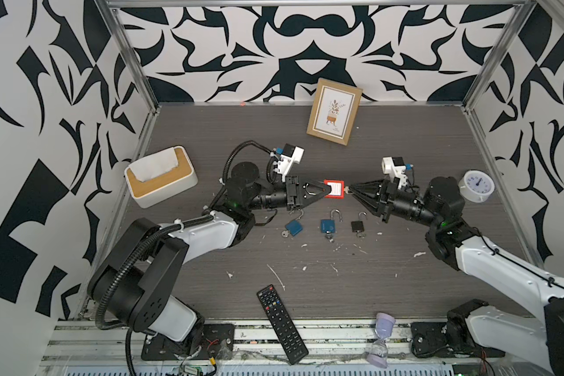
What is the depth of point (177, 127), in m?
1.216
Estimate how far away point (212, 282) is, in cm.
83.9
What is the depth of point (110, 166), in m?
1.019
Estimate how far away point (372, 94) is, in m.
1.265
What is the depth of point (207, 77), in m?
1.194
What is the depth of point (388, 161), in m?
0.778
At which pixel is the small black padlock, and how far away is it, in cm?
(357, 226), 93.7 cm
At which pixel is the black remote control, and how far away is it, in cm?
(295, 349), 72.8 cm
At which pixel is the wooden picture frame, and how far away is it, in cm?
(334, 107), 109.0 cm
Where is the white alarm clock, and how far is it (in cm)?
(476, 185), 100.0 cm
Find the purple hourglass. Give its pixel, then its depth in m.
(377, 354), 0.707 m
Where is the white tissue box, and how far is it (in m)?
(157, 178), 0.975 m
